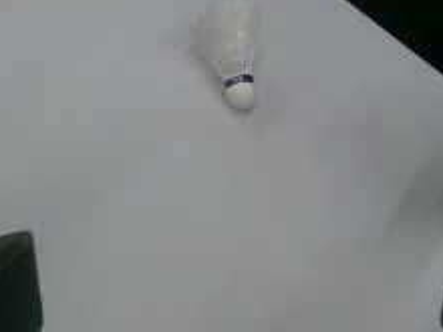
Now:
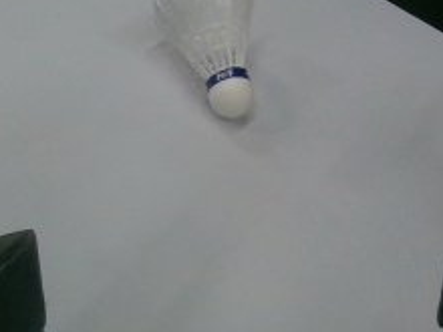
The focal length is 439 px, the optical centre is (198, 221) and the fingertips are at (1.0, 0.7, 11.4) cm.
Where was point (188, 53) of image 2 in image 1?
[213, 60]
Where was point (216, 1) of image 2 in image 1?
[234, 29]
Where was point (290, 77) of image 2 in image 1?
[283, 78]
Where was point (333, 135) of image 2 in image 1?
[309, 123]
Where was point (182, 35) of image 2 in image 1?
[210, 47]
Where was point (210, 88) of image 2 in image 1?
[227, 87]
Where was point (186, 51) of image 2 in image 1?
[211, 58]
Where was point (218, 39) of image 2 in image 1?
[234, 54]
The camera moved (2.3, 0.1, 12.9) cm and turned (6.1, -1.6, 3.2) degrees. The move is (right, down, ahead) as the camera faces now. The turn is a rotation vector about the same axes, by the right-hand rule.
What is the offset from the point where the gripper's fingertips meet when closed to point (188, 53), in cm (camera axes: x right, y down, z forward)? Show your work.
Match in image 1: (213, 60)
Lens distortion: small
With the camera's turn undone = (213, 60) rotated by (-6.1, 1.6, -3.2) degrees = (217, 110)
Shift in y = 110 - 53 = 57 px
Pixels from centre = 110 - 221 = -111 px
Depth = (focal length · move down - pixels from centre · move ahead) / shift = (439 · 0.1 - (-111) · 12.9) / 57 = (43.9 - (-1431.9)) / 57 = 1475.8 / 57 = 25.9 cm
Right of the camera = (x - centre x) · depth / focal length = (188 - 198) · 25.9 / 439 = -0.6 cm
Down from the camera = (y - centre y) · depth / focal length = (53 - 221) · 25.9 / 439 = -9.9 cm
Offset = (right, down, depth) - fingertips = (-0.6, -9.9, 25.9) - (1.0, 0.7, 11.4) = (-1.6, -10.6, 14.5) cm
Between the fingers? no
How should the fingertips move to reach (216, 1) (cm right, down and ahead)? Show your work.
Match in image 1: (234, 29)
Lens distortion: small
With the camera's turn undone = (234, 29) rotated by (-6.1, 1.6, -3.2) degrees = (236, 80)
Shift in y = 80 - 1 = 79 px
Pixels from centre = 80 - 221 = -141 px
Depth = (focal length · move down - pixels from centre · move ahead) / shift = (439 · 0.1 - (-141) · 12.9) / 79 = (43.9 - (-1818.9)) / 79 = 1862.8 / 79 = 23.6 cm
Right of the camera = (x - centre x) · depth / focal length = (216 - 198) · 23.6 / 439 = 1.0 cm
Down from the camera = (y - centre y) · depth / focal length = (1 - 221) · 23.6 / 439 = -11.8 cm
Offset = (right, down, depth) - fingertips = (1.0, -11.8, 23.6) - (1.0, 0.7, 11.4) = (0.0, -12.5, 12.2) cm
Between the fingers? no
